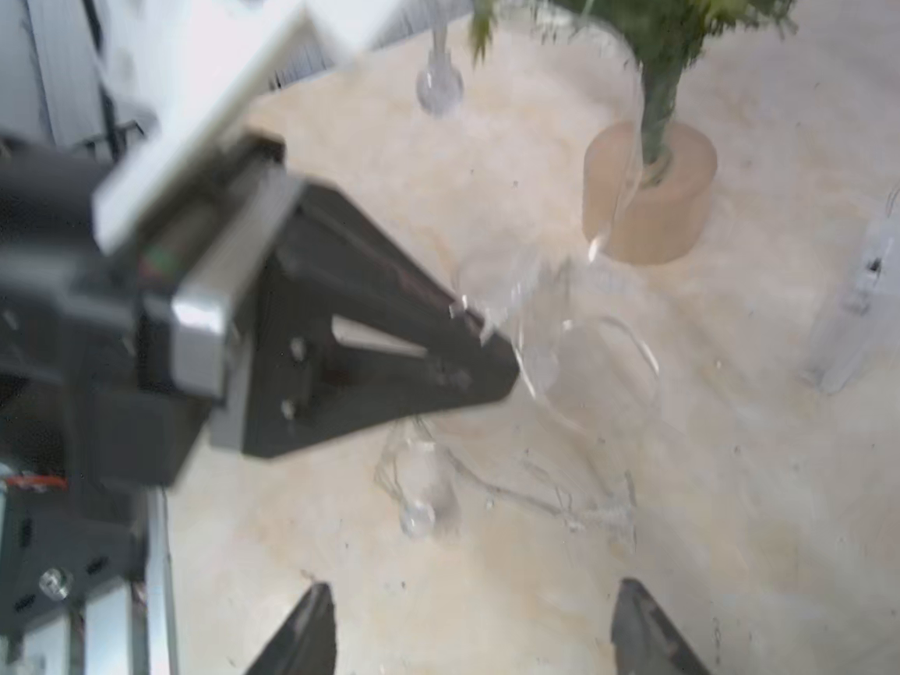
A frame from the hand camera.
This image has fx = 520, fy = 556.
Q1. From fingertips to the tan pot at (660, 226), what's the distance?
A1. 25.7 centimeters

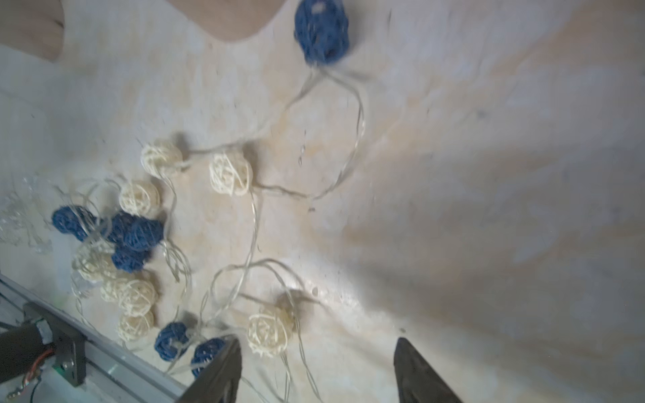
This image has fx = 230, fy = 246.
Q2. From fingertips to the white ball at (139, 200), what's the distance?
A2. 19.7 centimeters

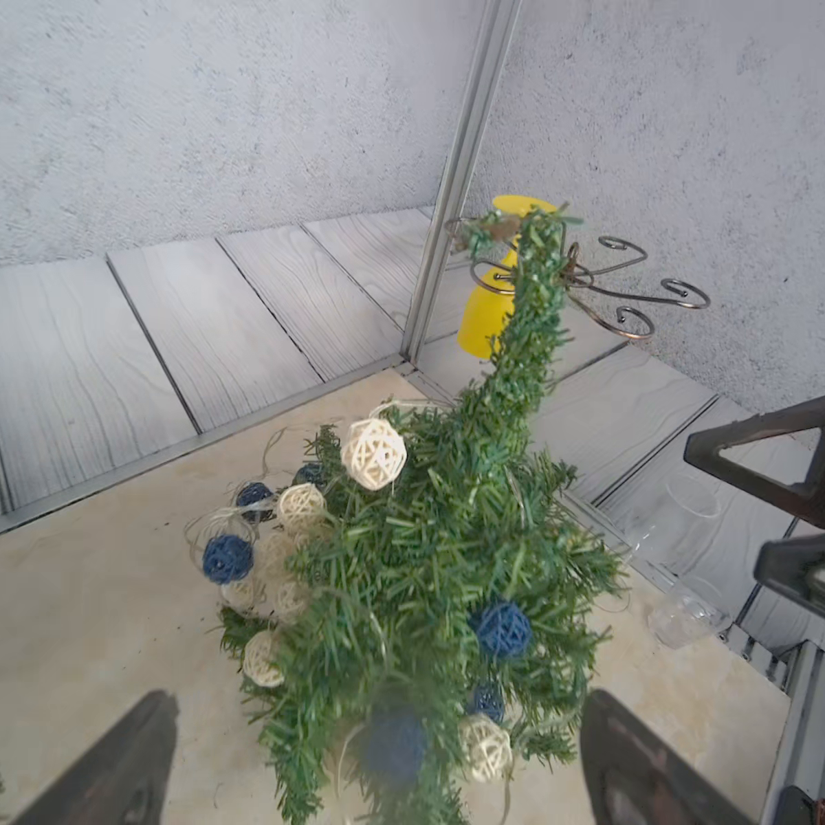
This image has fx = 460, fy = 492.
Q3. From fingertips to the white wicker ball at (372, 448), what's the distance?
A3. 11.6 centimeters

